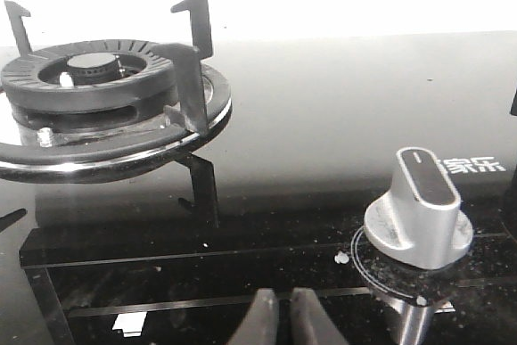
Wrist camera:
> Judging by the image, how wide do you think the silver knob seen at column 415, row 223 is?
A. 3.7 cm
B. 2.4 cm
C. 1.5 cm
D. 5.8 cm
A
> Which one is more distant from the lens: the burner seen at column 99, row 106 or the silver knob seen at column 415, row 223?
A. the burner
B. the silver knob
A
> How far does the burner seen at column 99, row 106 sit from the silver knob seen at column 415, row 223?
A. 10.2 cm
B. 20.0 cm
B
